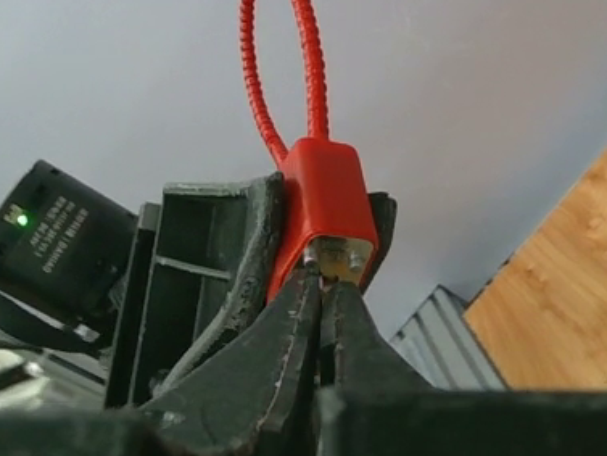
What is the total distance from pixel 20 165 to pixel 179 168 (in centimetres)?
15.5

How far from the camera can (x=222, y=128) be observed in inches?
27.98

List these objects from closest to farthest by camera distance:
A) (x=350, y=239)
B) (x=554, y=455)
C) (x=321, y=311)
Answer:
(x=554, y=455) < (x=321, y=311) < (x=350, y=239)

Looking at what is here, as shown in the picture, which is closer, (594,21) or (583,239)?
(583,239)

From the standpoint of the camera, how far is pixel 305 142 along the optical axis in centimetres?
16.1

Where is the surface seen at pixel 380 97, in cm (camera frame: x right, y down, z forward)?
(8.2, -13.7, 71.7)

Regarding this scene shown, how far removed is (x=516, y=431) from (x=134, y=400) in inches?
7.74

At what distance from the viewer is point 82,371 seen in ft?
2.546

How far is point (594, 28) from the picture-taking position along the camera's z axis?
2.329ft

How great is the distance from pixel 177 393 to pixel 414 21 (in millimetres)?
658

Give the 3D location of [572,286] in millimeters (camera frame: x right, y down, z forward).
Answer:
(253, 54, 634)

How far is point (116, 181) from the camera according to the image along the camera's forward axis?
2.369ft

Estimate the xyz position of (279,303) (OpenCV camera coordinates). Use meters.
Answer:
(-0.004, 0.013, 0.123)

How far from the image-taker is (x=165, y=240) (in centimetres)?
21.5

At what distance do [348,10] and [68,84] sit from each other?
0.923ft

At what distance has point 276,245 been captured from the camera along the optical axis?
15.7cm

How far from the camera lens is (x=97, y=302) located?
288 mm

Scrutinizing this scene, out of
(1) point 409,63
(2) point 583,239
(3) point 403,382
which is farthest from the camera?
(1) point 409,63

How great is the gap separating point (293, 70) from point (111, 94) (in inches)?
7.08

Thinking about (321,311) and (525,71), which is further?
(525,71)

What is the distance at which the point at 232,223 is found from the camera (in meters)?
0.197

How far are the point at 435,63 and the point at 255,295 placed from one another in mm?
597
